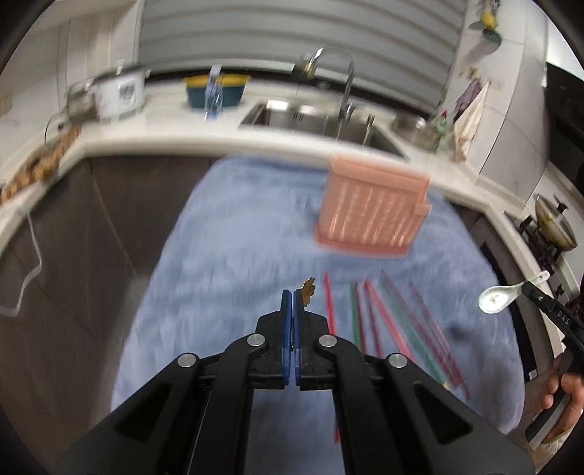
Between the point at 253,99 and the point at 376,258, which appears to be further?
the point at 253,99

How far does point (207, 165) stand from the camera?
22.62 inches

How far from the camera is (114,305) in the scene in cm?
78.3

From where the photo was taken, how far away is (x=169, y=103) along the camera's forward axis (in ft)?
2.574

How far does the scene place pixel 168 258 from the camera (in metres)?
0.315

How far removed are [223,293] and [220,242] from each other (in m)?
0.096

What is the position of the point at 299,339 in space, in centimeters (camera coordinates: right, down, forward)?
(0.3, 4.1, 8.3)

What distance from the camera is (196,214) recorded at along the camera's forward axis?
1.286 feet

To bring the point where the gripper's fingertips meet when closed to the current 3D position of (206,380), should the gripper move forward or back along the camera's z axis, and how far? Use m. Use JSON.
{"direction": "back", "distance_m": 0.069}

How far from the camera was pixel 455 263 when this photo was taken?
39.3 cm

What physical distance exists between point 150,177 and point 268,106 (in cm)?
59.9

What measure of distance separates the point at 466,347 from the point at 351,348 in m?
0.353

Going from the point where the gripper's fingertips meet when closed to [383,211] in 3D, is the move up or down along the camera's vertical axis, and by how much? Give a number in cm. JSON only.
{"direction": "up", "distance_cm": 7.5}

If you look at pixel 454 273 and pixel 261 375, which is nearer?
pixel 261 375

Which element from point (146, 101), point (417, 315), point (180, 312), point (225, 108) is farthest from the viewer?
point (146, 101)

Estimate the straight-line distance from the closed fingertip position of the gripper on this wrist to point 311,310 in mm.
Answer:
171

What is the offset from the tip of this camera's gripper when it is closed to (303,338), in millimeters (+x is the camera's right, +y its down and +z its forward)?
(5, 6, -47)

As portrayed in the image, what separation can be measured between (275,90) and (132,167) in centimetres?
72.2

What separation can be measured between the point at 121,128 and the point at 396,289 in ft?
3.025

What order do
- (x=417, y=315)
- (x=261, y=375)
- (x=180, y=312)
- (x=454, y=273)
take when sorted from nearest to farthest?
1. (x=261, y=375)
2. (x=180, y=312)
3. (x=417, y=315)
4. (x=454, y=273)

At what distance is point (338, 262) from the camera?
0.356 meters

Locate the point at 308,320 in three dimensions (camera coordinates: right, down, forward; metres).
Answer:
(0.007, 0.037, 0.095)

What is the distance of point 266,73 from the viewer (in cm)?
89.2

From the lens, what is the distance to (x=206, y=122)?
0.609 m

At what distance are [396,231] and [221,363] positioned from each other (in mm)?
357

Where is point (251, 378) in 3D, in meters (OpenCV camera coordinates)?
(-0.014, 0.048, 0.065)

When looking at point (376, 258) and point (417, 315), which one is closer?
point (417, 315)
